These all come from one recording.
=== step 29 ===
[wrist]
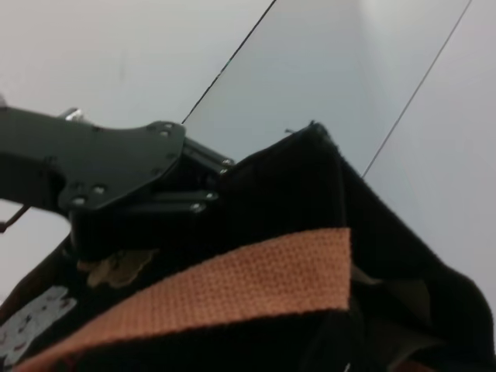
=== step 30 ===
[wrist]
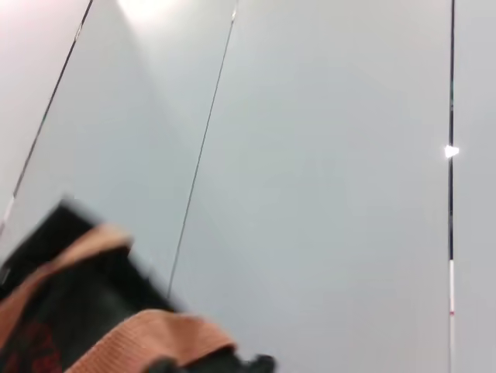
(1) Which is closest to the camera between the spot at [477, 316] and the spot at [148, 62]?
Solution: The spot at [477, 316].
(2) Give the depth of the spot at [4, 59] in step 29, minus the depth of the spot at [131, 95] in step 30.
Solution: -19.0cm.
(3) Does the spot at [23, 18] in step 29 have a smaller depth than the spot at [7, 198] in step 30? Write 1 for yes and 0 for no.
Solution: 1
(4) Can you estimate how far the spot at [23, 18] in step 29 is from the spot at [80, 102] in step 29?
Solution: Approx. 14.2cm.
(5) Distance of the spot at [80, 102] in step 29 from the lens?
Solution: Approx. 74.2cm.
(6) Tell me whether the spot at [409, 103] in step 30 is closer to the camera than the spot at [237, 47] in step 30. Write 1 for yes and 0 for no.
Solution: 1
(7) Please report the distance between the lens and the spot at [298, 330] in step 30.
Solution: Approx. 61.0cm.
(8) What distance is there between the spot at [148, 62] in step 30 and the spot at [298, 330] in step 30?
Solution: Approx. 53.9cm.
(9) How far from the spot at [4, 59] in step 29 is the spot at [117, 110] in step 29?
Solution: Approx. 18.4cm.
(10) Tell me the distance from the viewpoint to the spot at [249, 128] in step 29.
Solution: Approx. 77.7cm.
